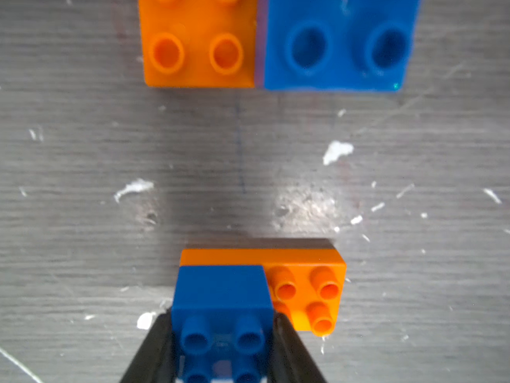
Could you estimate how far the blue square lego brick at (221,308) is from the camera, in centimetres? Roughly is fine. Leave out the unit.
7
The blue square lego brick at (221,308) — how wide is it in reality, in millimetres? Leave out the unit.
29
